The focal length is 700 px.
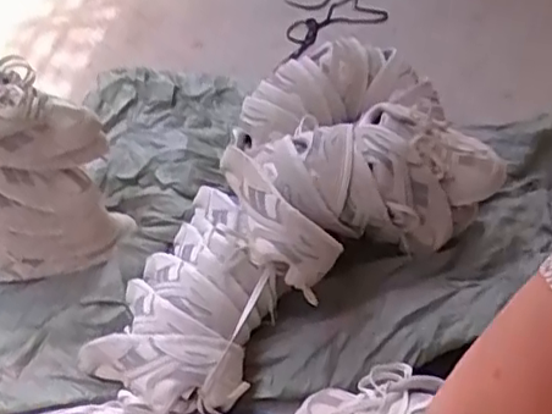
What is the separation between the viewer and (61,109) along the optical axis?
103.4cm

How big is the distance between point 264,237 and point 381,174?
0.630 feet

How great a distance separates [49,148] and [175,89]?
38.9 cm

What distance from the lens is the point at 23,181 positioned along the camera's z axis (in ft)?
3.386

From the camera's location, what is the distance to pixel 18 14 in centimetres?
191.3

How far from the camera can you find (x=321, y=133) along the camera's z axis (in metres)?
0.947

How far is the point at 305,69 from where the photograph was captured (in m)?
1.181

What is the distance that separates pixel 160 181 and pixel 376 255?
0.390 m

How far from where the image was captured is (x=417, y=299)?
0.937 metres

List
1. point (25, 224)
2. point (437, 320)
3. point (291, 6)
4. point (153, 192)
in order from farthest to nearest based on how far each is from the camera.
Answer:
point (291, 6), point (153, 192), point (25, 224), point (437, 320)

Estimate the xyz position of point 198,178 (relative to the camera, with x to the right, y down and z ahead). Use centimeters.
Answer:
(-13.4, -4.9, 121.1)

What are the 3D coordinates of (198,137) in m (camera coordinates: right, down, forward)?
(-0.146, -0.131, 1.317)

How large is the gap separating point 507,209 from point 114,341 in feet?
2.081

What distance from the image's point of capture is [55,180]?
3.497 feet

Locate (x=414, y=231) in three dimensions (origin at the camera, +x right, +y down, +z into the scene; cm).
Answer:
(20.1, 3.5, 100.5)

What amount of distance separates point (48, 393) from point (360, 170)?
0.510 meters

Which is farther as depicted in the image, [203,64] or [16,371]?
[203,64]

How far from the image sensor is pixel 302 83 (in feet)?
3.805

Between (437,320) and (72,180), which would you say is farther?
(72,180)

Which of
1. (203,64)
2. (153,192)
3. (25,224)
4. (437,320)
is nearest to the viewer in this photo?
(437,320)

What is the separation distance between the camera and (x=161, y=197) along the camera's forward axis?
3.896 ft

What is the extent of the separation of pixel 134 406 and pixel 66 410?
84 mm

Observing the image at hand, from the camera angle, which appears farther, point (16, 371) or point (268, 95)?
point (268, 95)
